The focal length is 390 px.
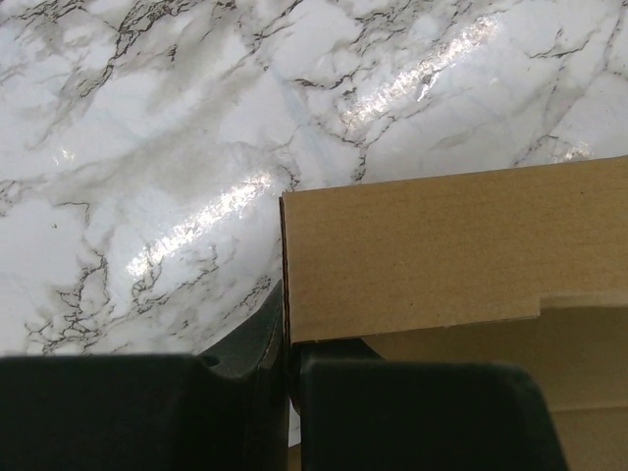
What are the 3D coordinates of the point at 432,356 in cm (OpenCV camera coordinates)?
(4.9, 5.0, 16.3)

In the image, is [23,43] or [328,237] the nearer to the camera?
[328,237]

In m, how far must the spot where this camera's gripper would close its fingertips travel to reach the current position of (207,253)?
0.064

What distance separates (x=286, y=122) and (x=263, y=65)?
0.093 feet

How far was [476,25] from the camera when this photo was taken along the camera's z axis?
0.591 ft

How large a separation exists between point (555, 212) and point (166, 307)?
17.2cm

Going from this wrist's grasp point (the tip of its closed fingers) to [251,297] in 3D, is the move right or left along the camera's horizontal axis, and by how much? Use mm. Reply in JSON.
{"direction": "left", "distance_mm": 26}

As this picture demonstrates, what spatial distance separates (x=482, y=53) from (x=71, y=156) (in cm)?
20.3

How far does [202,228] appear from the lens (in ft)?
0.619

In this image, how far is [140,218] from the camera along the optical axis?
0.615 ft

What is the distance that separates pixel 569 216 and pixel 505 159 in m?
0.107

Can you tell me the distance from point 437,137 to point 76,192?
17.8cm

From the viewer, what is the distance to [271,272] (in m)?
0.192

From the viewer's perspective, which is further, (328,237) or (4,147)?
(4,147)

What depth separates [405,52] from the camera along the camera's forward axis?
18.1 centimetres

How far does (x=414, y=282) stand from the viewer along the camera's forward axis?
0.087 m

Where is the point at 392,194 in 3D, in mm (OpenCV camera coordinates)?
(20, -12, 100)

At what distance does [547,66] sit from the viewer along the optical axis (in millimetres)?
183

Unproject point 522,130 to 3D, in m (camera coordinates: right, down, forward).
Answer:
(0.100, -0.054, 0.186)

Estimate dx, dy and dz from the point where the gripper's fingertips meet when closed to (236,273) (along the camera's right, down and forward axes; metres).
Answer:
(-0.033, -0.002, 0.042)

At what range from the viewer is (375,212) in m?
0.098

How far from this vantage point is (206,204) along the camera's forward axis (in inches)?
7.37

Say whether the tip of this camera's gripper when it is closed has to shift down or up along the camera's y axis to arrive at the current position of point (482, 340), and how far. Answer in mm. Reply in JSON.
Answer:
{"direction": "down", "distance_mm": 26}

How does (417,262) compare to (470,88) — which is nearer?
(417,262)
